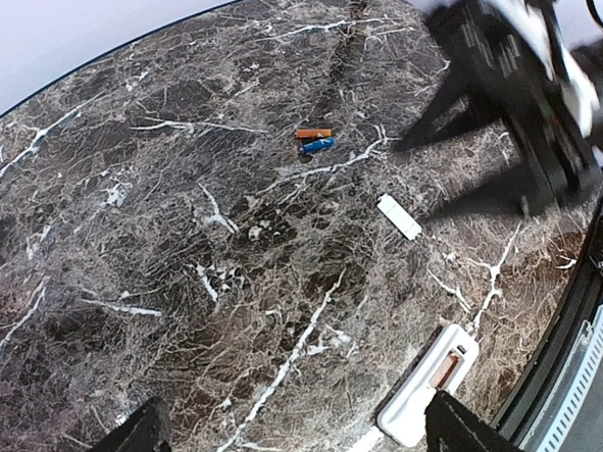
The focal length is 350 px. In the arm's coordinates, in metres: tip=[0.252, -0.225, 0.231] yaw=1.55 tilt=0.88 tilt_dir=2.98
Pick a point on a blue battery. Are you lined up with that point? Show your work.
Blue battery: at (314, 147)
Spot straight below the gripper: (256, 397)
Gap right in the picture ~ 0.059 m
Gap up in the picture ~ 0.270 m
Picture right, in the arm's axes = (cos(yaw), sin(yaw)) = (cos(1.55), sin(1.55)) = (0.021, 1.000)
Picture up, in the arm's axes = (-sin(yaw), cos(yaw)) = (-1.000, 0.021)
Move = gap right * picture right + gap up * picture up = 0.059 * (0.021, 1.000) + 0.270 * (-1.000, 0.021) = (-0.269, 0.065) m
Goal = tip + move = (0.252, -0.225) + (-0.269, 0.065) = (-0.017, -0.160) m
Length of the move = sqrt((-0.269)**2 + 0.065**2) = 0.277 m
Lined up (within 0.02 m)? 0.277 >= 0.02, so no
